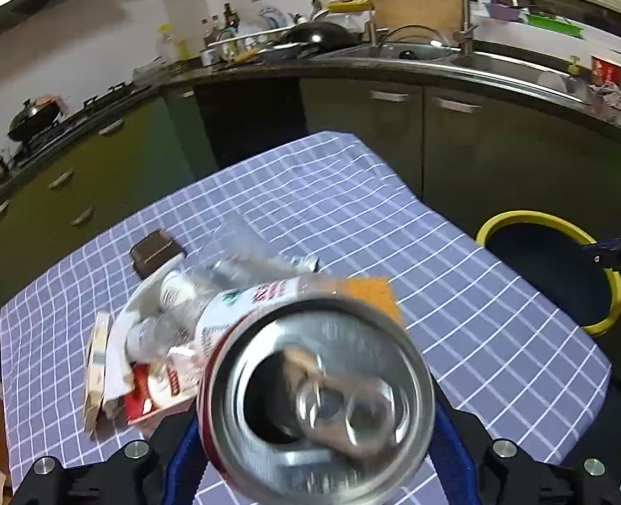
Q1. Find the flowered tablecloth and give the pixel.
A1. I'd need a view that shows the flowered tablecloth, and this one doesn't.

Q2. Find the tablecloth and give the pixel.
A2. (456, 332)

